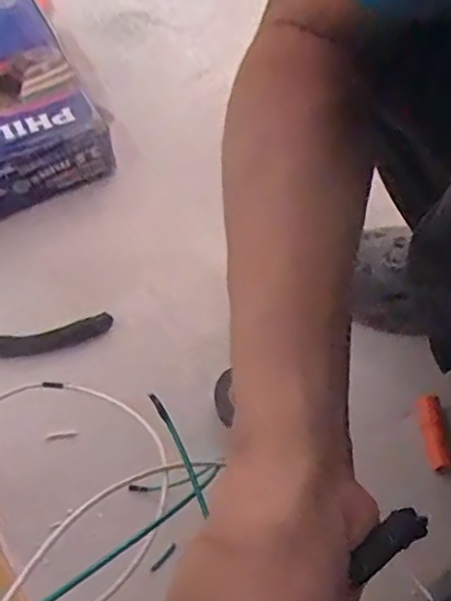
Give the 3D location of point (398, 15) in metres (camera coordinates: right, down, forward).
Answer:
(0.075, -0.114, 0.298)

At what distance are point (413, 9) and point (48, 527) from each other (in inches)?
18.96

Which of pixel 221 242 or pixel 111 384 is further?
pixel 221 242

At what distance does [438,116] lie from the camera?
1.020 feet

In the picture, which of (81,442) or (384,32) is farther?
(81,442)

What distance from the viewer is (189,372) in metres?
0.638

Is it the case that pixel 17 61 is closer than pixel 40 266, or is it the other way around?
pixel 40 266

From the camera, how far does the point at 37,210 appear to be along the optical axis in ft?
2.573

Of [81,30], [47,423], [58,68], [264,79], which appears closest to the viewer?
[264,79]

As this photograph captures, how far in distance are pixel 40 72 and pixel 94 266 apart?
0.711 feet

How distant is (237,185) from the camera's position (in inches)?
12.63

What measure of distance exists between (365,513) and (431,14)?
0.696 feet

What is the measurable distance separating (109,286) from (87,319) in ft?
0.162

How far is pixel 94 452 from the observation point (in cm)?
60.3

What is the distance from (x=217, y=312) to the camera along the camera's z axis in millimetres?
675

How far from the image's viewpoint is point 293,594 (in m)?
0.176

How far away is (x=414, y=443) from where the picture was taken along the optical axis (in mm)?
587

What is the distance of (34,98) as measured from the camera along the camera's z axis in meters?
0.763

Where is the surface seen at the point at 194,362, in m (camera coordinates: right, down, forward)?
(-0.031, 0.066, 0.641)

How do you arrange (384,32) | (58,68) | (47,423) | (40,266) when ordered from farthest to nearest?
(58,68) > (40,266) > (47,423) > (384,32)

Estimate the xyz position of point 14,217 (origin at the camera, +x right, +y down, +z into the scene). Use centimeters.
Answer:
(-23.5, -8.1, 77.5)

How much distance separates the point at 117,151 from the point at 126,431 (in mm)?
338
